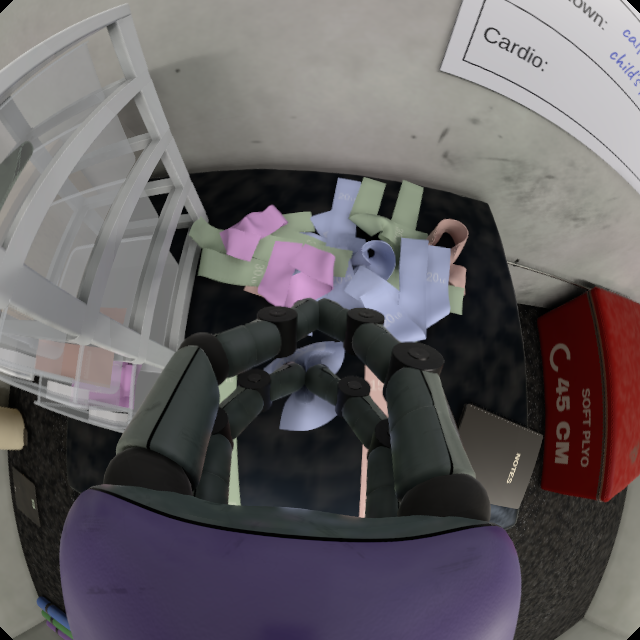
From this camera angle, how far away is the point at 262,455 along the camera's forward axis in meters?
0.35

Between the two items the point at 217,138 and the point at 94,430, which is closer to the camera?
the point at 94,430

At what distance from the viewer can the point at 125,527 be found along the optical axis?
0.02 meters

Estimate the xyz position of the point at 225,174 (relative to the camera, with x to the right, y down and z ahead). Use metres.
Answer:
(-0.213, -0.328, 0.515)

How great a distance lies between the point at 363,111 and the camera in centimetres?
39.5

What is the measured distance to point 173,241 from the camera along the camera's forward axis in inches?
17.82

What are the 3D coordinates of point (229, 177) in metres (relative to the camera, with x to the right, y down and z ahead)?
(-0.201, -0.316, 0.511)

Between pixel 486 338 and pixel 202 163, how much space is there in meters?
0.72

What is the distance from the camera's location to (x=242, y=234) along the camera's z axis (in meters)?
0.43

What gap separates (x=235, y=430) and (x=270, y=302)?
0.32 metres

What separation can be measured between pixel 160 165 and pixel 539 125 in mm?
878

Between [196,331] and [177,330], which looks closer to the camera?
[177,330]

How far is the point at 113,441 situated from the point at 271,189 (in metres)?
0.57

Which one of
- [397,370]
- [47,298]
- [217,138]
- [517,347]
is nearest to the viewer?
[397,370]

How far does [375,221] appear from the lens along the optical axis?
445 millimetres

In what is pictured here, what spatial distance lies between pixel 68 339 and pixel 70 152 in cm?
16.3

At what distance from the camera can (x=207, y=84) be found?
328 mm

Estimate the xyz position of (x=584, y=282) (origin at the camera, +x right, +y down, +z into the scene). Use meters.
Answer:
(1.252, -0.177, 0.811)

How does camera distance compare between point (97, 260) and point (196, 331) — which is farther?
point (196, 331)

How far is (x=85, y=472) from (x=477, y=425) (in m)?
0.70

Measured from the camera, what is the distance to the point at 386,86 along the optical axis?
33.5 cm

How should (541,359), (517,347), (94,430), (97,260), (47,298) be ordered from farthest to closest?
(541,359)
(517,347)
(94,430)
(97,260)
(47,298)

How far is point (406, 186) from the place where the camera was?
20.48 inches
